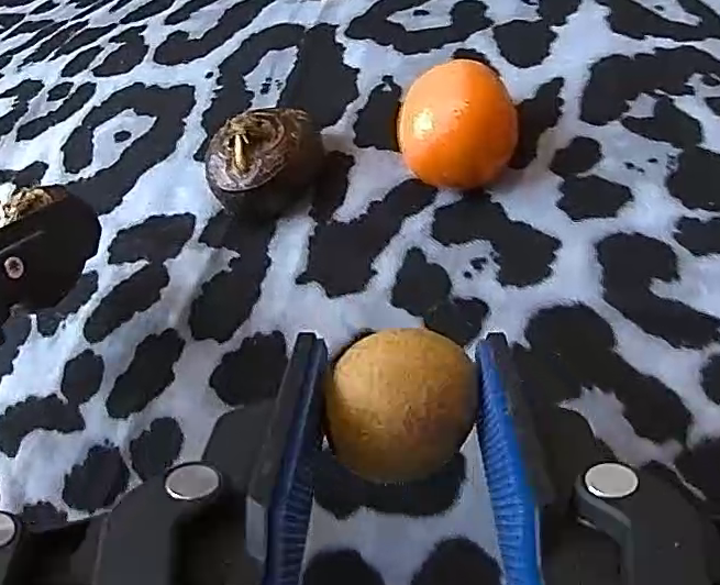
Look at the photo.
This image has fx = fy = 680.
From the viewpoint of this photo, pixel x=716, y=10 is 21 cm away.
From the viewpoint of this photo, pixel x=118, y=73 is 30 cm away.
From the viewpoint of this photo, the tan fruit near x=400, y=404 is 11 cm away.
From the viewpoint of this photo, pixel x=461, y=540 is 15 cm away.
